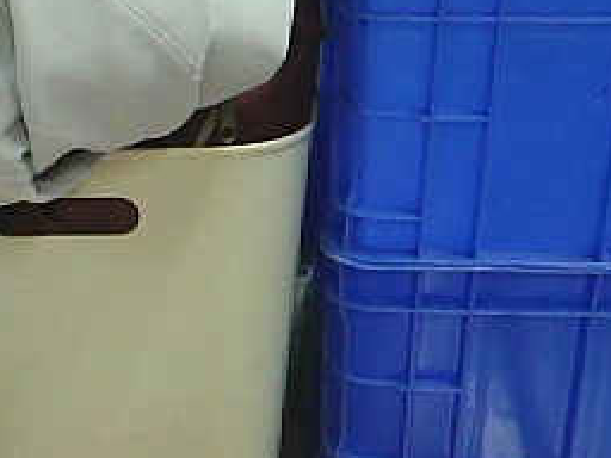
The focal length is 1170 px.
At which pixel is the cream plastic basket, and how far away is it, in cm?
(120, 335), 62.6 cm
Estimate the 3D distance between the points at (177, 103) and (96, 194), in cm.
10.2
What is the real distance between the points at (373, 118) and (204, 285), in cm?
12.2
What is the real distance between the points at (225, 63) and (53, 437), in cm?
25.1
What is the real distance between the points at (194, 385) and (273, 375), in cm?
4.7
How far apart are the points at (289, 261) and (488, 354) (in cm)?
12.1
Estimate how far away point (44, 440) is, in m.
0.654
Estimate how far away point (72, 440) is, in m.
0.655
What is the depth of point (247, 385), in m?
0.649
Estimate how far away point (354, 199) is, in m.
0.613
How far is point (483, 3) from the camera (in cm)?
55.9
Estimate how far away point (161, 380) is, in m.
0.640
